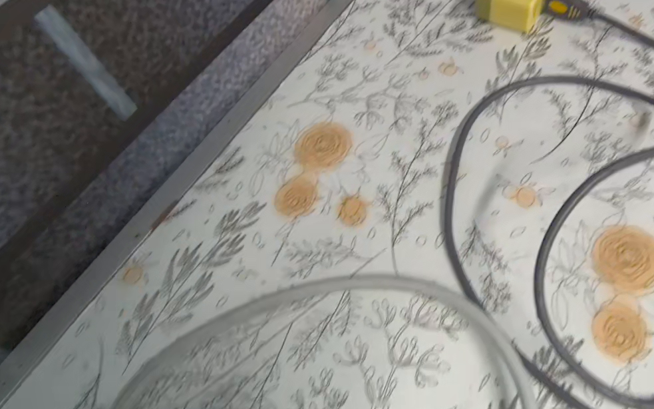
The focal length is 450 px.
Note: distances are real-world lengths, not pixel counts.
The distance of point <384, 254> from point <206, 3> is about 0.213 m.
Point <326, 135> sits 0.317 m from the camera.
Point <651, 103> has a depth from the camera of 0.257 m.
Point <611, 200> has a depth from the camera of 0.236 m.
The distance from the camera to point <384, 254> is 0.258 m.
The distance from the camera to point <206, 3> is 0.345 m.
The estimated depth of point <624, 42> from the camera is 0.295 m.
